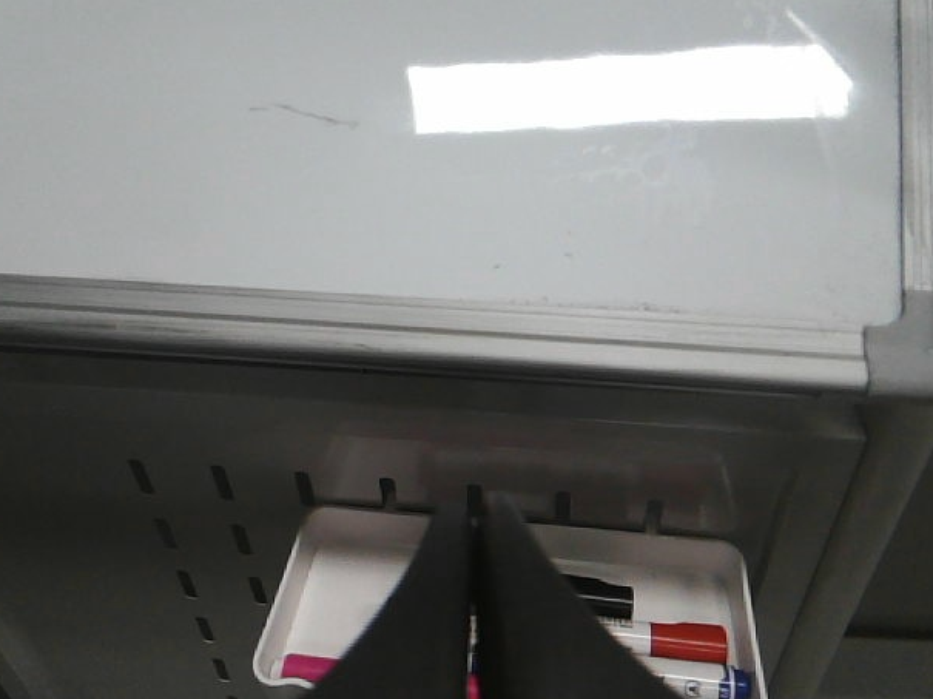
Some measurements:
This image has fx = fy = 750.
The marker located at (707, 684), relative to the gripper: left side or right side? -> right
What advance is still needed to bring the fingertips level with the marker located at (707, 684)? Report lengths in centimeters. A rough figure will do. -> 14 cm
